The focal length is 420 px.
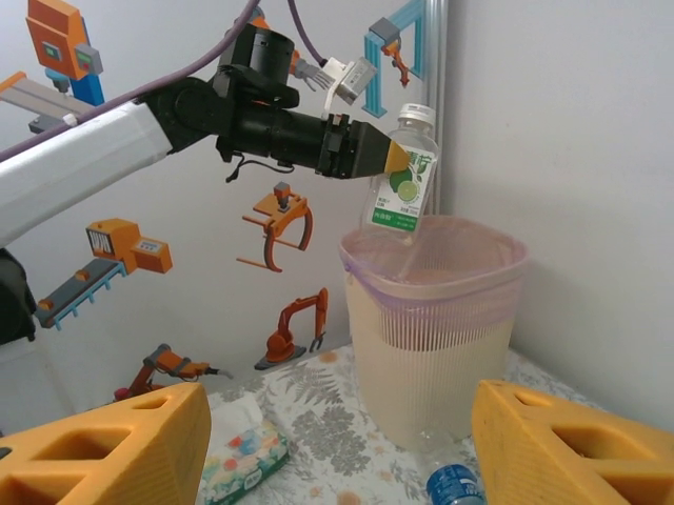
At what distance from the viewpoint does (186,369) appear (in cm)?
83.3

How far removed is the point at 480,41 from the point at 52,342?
3.195 ft

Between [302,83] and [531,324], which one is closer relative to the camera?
[302,83]

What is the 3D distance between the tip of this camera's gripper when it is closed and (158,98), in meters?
0.362

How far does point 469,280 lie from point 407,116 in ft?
0.692

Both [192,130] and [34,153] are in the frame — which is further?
[192,130]

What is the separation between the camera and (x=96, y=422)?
0.073m

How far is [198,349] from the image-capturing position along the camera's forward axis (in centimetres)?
83.2

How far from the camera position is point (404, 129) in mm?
465

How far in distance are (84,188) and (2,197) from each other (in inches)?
2.27

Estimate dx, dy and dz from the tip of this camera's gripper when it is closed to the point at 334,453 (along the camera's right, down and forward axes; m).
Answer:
(-0.006, 0.281, 0.549)

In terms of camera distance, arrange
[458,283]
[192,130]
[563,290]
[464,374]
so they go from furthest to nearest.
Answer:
[563,290] > [464,374] > [458,283] > [192,130]

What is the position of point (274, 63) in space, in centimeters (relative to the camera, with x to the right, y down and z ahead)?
(-6.5, -19.1, 42.0)

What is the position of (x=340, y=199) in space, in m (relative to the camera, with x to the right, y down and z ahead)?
(0.006, -0.111, 0.880)

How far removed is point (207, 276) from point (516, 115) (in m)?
0.669

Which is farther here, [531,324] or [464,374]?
[531,324]

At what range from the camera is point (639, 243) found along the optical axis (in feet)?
2.112

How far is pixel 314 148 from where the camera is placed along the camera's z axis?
440 mm

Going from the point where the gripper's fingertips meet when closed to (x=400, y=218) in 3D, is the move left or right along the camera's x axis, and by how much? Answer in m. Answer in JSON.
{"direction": "right", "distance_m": 0.071}

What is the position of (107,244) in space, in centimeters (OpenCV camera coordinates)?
(-38.4, -1.2, 68.8)

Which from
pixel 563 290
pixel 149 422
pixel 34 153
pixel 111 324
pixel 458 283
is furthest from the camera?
pixel 563 290

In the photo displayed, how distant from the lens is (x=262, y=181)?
2.577ft

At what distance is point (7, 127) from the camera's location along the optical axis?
58.5 centimetres

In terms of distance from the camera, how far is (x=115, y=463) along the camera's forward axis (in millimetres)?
61

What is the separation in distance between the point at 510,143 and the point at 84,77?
0.747 metres

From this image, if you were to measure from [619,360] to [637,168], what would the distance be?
326 mm

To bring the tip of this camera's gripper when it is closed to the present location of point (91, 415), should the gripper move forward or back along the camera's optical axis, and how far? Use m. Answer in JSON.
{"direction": "back", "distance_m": 0.018}
